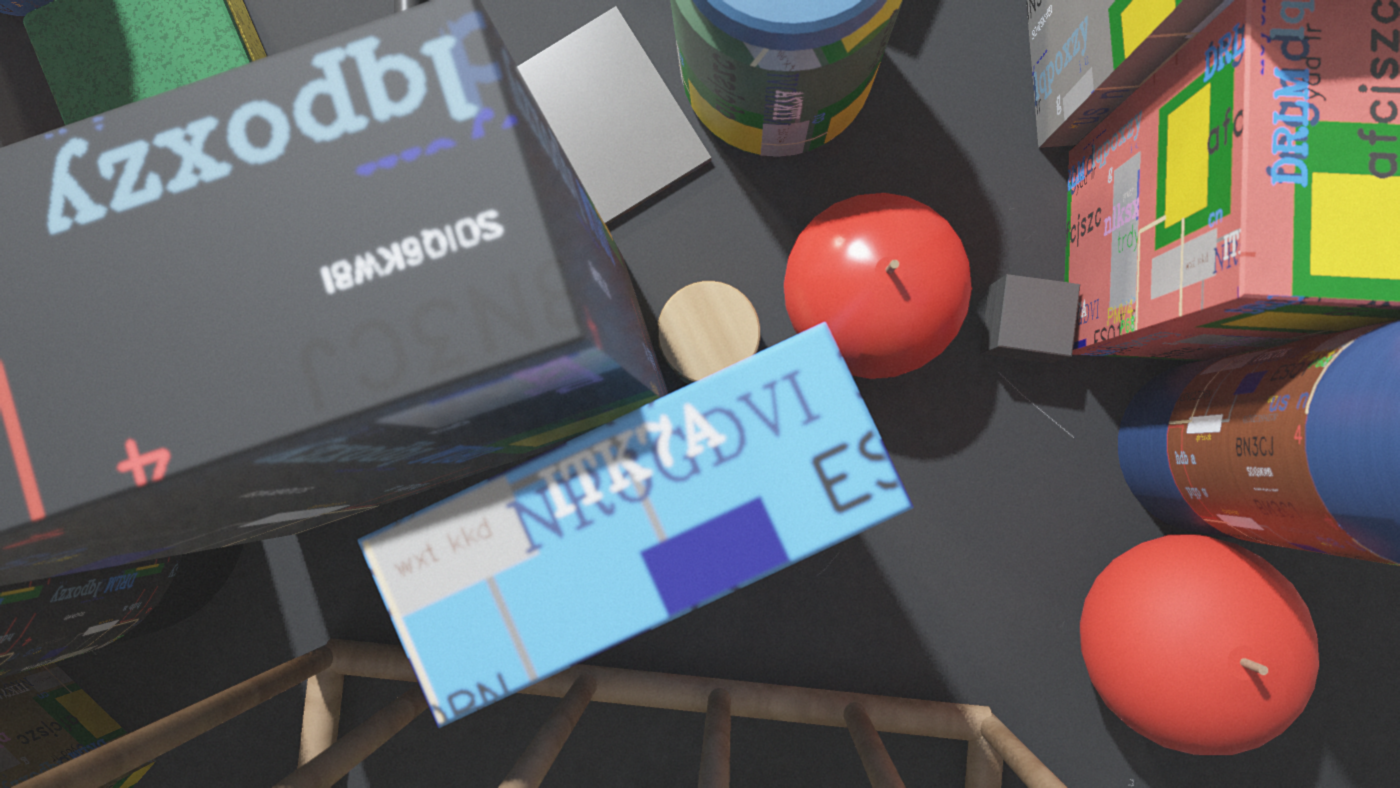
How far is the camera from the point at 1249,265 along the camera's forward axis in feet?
0.744

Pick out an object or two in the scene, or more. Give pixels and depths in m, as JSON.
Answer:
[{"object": "box", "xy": [634, 524], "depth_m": 0.167}, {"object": "tile", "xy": [613, 115], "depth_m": 0.359}]

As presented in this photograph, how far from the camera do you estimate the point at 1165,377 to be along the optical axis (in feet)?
1.105

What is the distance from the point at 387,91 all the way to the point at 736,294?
0.183m

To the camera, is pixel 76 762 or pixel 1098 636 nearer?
pixel 76 762

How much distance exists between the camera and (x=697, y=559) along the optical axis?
0.545 ft

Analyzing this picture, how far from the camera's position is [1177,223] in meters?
0.262

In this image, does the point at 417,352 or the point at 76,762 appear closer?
the point at 417,352

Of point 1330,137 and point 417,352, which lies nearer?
point 417,352

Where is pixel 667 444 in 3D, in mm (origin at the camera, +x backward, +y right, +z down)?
(-168, -6, 9)

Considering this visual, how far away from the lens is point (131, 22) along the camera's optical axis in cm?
34.5

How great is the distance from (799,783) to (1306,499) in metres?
0.190

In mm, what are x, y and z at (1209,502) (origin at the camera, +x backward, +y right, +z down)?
(-292, 151, 32)

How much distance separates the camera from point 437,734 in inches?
13.81

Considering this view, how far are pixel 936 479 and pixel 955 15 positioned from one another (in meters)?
0.170

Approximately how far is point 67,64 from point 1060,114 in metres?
0.343

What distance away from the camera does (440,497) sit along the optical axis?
356 millimetres

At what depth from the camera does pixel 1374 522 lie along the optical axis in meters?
0.218
